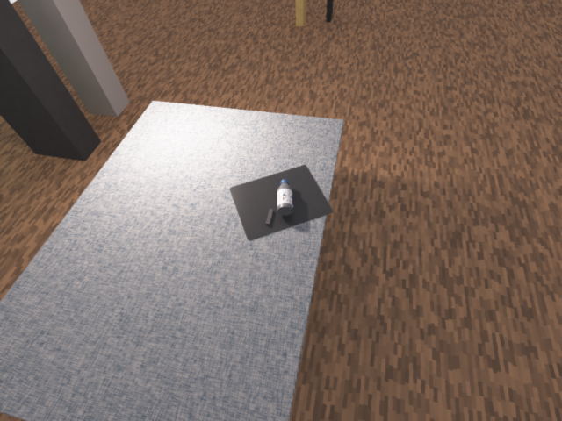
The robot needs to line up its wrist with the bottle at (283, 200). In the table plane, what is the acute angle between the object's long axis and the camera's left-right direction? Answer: 90 degrees.
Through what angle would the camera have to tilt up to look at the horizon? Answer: 53 degrees.
